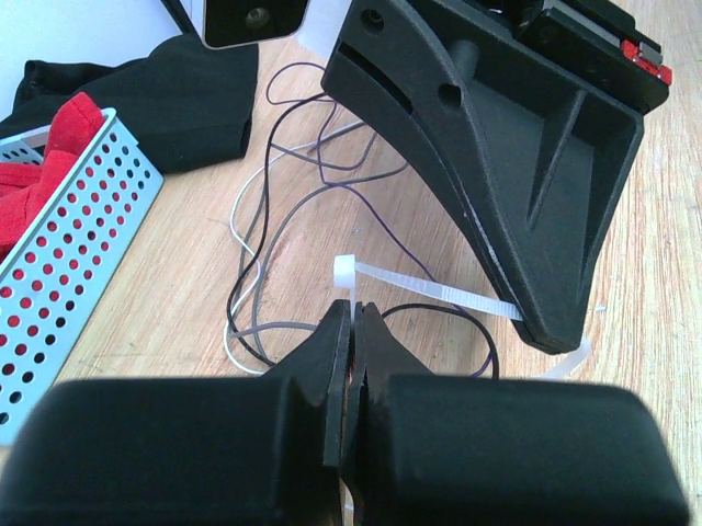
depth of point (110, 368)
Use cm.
31.8
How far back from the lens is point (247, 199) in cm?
37.7
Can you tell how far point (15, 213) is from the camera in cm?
39.3
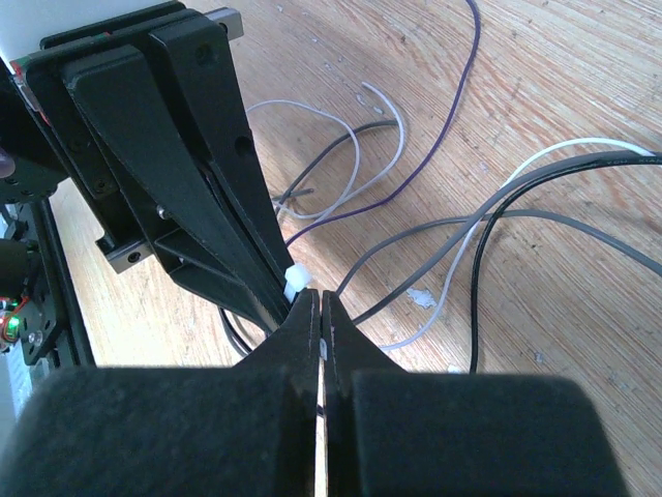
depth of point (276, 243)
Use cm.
15.0
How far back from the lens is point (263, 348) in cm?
9.1
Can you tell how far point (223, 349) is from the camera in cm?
25.7
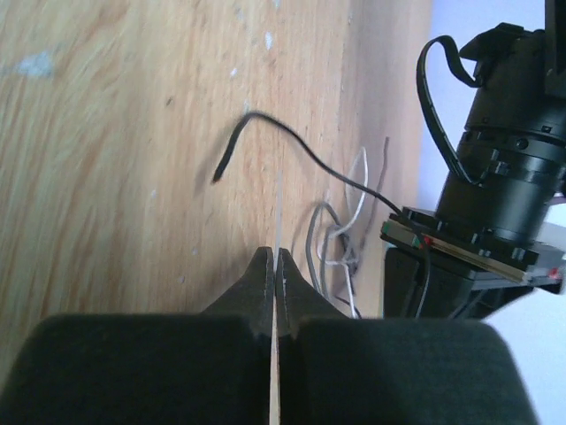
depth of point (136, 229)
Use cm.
10.6
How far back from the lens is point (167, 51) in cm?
11.1
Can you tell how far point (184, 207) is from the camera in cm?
12.3
